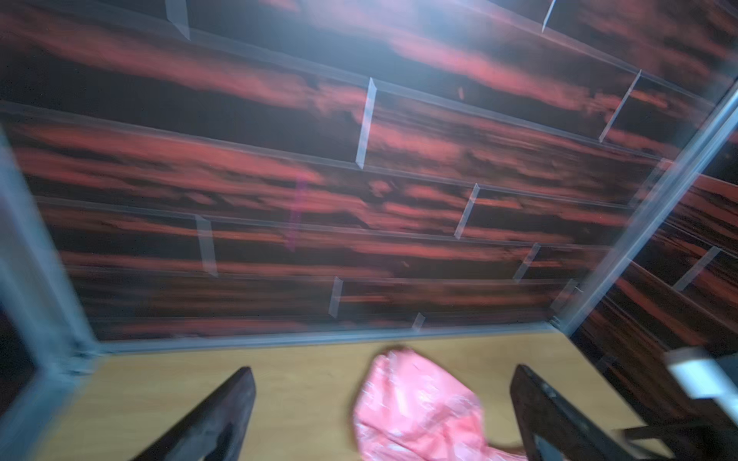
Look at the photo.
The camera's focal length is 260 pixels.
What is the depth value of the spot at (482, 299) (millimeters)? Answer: 647 millimeters
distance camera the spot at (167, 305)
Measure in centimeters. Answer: 44.0 centimeters
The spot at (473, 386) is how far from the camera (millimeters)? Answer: 571 millimeters
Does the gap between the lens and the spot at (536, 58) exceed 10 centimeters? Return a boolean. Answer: true
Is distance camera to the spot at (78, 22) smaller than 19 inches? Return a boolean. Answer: true
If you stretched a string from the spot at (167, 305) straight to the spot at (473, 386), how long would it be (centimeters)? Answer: 62.2 centimeters
